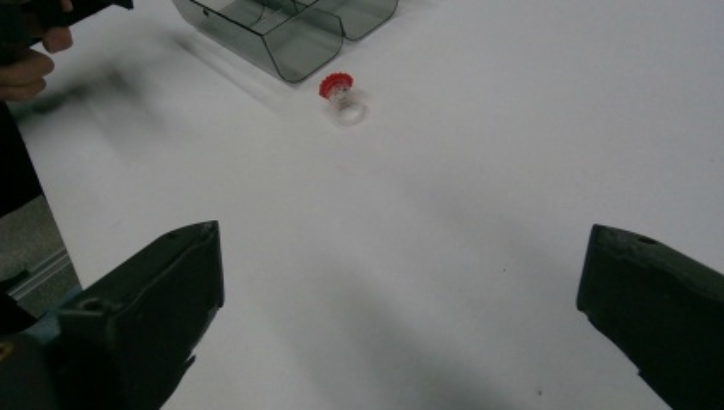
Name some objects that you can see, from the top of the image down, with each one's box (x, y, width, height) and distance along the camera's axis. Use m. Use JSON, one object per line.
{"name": "clear gray plastic tray", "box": [172, 0, 226, 84], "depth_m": 0.251}
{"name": "small red capped vial", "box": [319, 72, 48, 53], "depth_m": 0.237}

